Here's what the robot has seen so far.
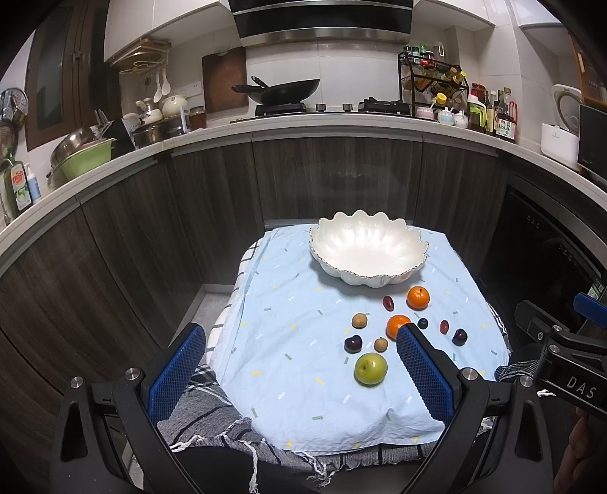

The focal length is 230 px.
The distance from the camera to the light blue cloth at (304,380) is 31.8 cm.
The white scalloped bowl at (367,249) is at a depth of 59.0 cm.
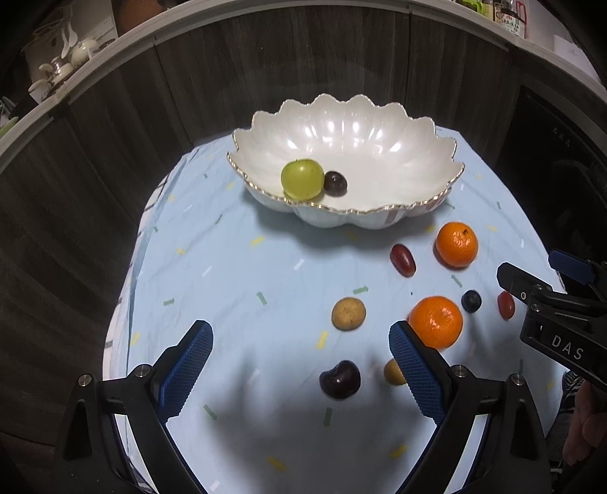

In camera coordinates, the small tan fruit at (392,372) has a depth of 14.6 cm.
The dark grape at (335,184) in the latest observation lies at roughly 25.2 cm from the camera.
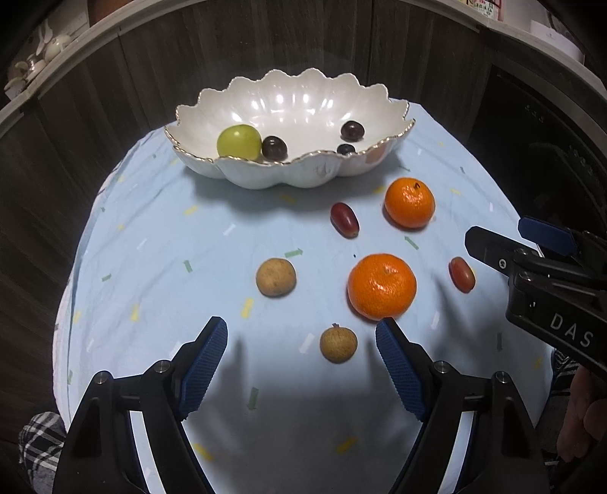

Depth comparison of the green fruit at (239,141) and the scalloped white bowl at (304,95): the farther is the scalloped white bowl.
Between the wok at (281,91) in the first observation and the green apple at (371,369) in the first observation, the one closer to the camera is the green apple.
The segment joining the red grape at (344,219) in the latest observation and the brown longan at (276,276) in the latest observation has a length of 7.6 cm.
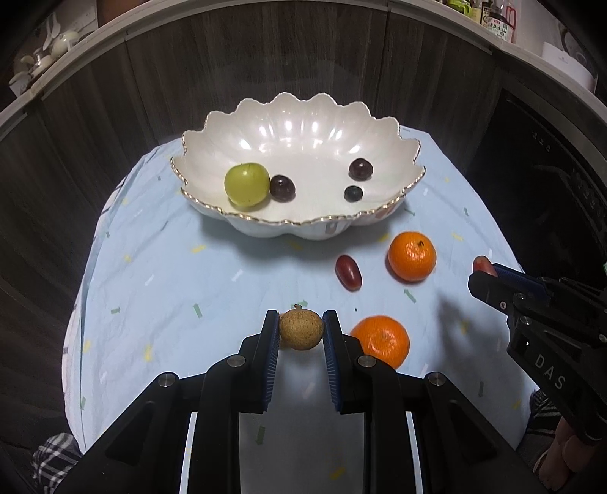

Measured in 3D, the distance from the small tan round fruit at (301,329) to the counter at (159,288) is 16.6 cm.
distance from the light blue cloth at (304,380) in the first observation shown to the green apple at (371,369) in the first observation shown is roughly 10.2 cm
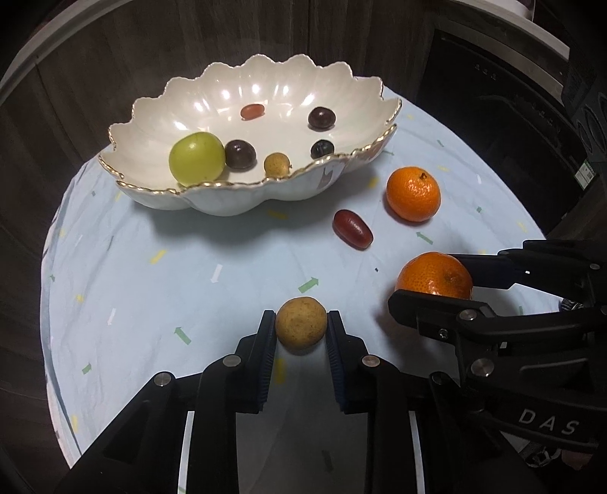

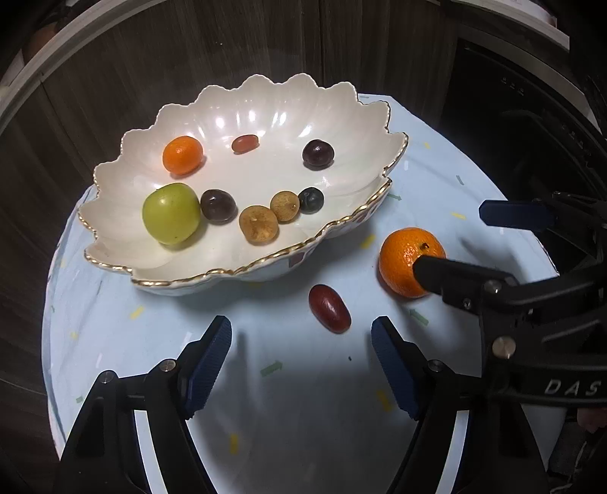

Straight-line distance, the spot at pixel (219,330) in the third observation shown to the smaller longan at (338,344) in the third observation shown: 6.8 cm.
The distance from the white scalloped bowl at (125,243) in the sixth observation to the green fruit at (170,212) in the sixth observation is 4.9 cm.
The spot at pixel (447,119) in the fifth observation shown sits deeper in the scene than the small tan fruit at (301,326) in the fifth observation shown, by 41.6 cm.
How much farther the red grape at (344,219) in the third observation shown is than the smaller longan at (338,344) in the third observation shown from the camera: 5.8 cm.
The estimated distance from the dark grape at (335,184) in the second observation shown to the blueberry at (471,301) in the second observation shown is 19.0 cm.
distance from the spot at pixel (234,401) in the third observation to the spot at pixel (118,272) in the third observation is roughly 16.2 cm
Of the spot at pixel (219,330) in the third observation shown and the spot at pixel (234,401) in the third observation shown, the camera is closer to the spot at pixel (219,330) in the third observation shown.
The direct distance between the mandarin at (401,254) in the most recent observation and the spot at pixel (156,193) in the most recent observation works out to 17.2 cm.
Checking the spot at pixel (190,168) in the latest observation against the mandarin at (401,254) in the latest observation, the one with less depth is the mandarin at (401,254) in the latest observation.
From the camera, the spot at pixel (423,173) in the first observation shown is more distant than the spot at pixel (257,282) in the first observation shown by 19.3 cm.
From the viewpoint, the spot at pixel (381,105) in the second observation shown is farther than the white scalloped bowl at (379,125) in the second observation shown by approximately 17.3 cm.
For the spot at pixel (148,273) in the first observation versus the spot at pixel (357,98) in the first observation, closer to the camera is the spot at pixel (148,273) in the first observation.
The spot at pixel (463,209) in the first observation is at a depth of 75.1 cm.
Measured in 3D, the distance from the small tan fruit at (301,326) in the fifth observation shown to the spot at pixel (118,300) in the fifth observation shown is 14.3 cm.
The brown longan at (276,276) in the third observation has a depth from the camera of 15.3 cm.
